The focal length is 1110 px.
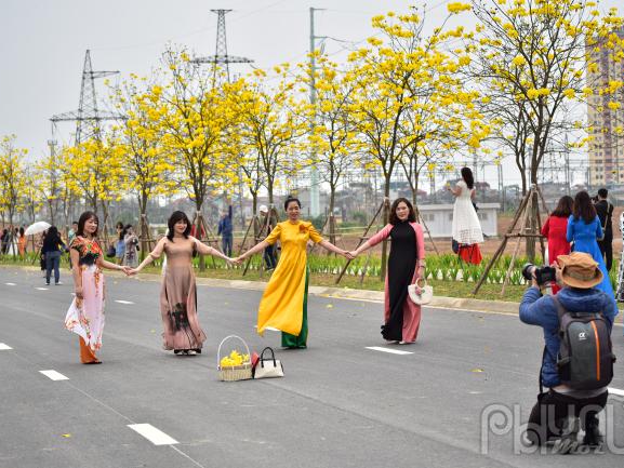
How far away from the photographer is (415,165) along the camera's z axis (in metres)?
34.3

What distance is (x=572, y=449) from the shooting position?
25.0 feet

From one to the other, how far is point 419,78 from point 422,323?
11.8m

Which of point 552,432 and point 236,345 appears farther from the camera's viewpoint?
point 236,345

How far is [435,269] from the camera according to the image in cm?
2480

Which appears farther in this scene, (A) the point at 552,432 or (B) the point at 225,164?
(B) the point at 225,164

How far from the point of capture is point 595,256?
49.3 ft

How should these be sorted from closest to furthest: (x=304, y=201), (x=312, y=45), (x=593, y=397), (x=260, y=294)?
(x=593, y=397), (x=260, y=294), (x=312, y=45), (x=304, y=201)

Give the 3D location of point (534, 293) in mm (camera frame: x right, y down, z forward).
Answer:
(1555, 415, 7737)

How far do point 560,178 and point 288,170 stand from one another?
70.2 ft

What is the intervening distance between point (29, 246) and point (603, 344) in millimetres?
73892

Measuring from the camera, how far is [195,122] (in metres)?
36.1

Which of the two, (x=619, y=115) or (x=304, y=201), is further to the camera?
(x=304, y=201)

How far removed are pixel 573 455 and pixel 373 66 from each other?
69.4 feet

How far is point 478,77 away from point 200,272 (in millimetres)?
13300

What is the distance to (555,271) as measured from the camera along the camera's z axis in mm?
7578

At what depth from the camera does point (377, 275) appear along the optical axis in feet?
89.4

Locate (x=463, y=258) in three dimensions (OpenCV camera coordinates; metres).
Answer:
(3.51, 0.58, 25.70)

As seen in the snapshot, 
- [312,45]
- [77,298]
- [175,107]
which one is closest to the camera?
[77,298]

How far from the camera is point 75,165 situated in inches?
1952

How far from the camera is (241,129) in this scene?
37.2 metres

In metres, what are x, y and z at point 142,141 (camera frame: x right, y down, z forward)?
(-6.78, -3.71, 44.08)

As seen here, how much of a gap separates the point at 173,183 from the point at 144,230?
2.23 m
